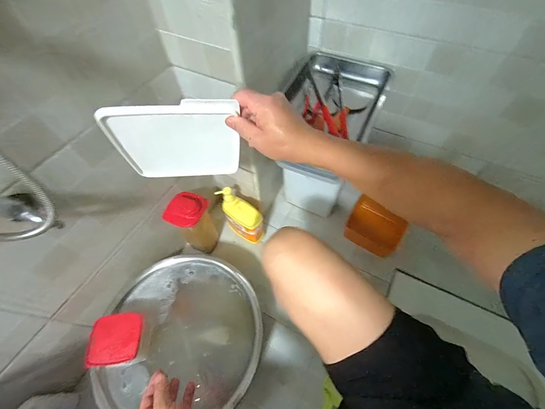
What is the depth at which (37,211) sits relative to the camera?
44.9 cm

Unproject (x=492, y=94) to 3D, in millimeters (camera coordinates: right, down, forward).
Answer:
(605, -301, 698)

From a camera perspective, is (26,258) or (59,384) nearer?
(26,258)

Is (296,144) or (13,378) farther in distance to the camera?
(13,378)

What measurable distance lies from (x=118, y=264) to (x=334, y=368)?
669 mm

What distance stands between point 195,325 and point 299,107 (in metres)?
0.712

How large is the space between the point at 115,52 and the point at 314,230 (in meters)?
0.828

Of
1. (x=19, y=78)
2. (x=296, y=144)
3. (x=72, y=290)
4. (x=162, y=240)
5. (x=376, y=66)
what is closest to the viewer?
(x=296, y=144)

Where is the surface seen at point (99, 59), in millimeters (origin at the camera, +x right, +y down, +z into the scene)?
(-329, -276, 485)

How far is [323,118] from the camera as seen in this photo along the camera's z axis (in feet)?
2.138

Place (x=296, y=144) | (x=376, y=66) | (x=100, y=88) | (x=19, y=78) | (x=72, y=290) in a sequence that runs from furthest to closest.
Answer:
(x=376, y=66) > (x=72, y=290) > (x=100, y=88) > (x=19, y=78) > (x=296, y=144)

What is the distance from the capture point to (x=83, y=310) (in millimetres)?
724

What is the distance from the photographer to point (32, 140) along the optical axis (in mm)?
408

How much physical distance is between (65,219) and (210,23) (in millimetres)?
509

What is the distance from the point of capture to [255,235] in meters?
0.893

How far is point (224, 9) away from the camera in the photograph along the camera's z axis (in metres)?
0.451

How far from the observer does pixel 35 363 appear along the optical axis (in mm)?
620

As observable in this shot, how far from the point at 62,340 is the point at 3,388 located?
12.7cm

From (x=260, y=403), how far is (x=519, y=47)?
1.161m

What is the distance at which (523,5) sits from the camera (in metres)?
0.549

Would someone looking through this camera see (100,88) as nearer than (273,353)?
Yes

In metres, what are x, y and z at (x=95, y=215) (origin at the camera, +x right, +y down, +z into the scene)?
(-0.434, 0.028, 0.622)

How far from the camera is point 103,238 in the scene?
2.275ft
